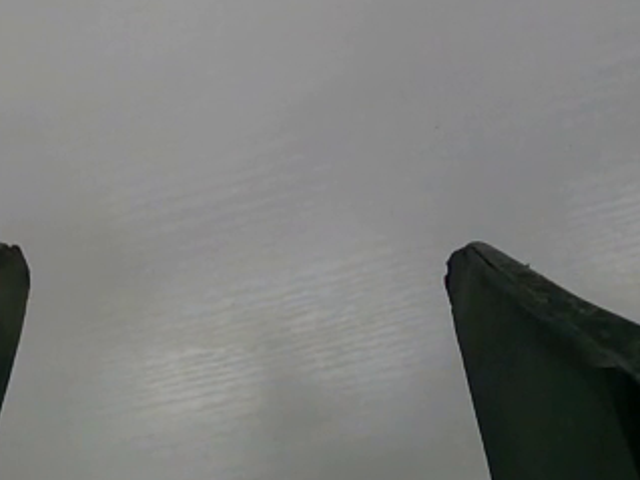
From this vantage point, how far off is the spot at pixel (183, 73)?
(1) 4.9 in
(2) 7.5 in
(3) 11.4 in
3
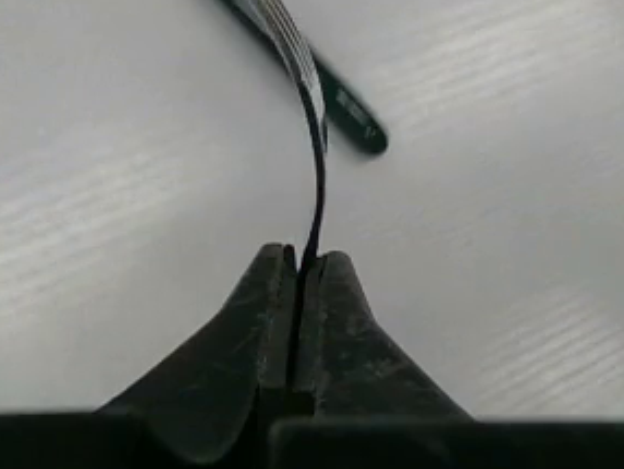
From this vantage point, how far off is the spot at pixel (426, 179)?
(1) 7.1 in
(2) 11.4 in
2
